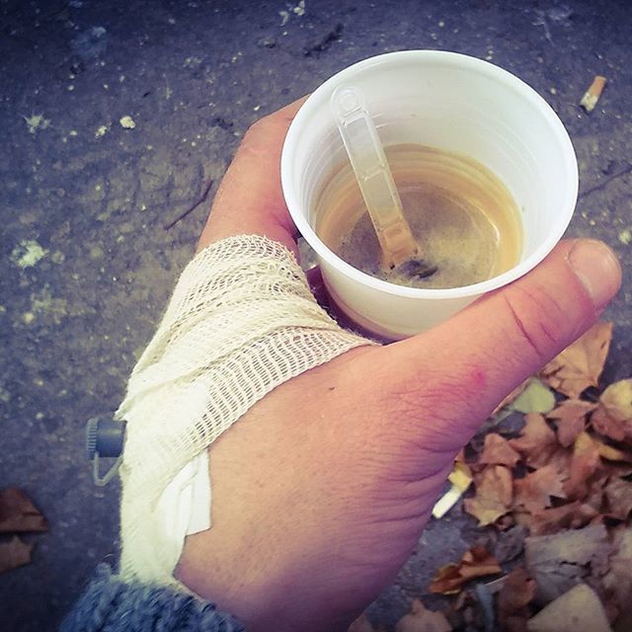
Prompt: How wide do my fingers need to spread to hold the white plastic cup at (446, 124)?
A: 4.8 centimetres
B: 7.1 centimetres
Response: B

Prompt: The gauze wrap on hand — depth?
A: 32.7 centimetres
B: 18.0 centimetres
Response: A

Prompt: The clear plastic spoon width, in cm?
Response: 0.9 centimetres

